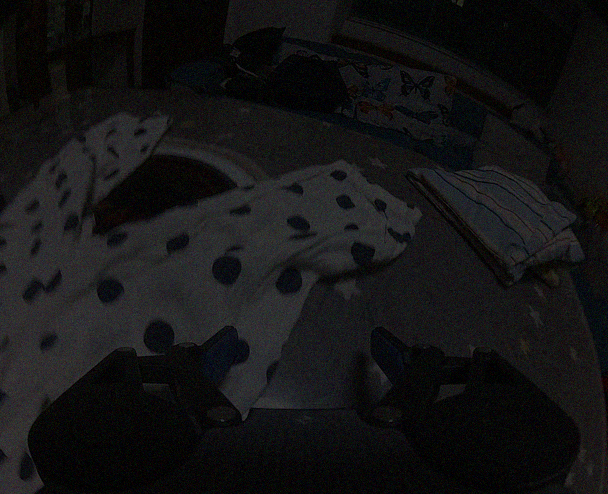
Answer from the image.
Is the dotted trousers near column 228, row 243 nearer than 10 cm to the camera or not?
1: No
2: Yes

1

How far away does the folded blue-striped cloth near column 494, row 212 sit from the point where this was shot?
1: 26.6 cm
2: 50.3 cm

1

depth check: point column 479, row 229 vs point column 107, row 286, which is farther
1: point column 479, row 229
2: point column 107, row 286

1

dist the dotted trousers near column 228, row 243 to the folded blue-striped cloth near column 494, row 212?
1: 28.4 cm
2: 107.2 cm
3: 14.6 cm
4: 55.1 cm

1

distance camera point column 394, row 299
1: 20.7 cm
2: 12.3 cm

1

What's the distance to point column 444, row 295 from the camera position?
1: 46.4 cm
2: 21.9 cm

2

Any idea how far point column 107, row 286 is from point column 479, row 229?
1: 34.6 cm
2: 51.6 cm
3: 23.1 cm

1

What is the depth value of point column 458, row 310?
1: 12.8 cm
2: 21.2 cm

2

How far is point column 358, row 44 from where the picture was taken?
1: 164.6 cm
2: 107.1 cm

1

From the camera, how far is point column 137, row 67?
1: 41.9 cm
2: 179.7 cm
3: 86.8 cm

2

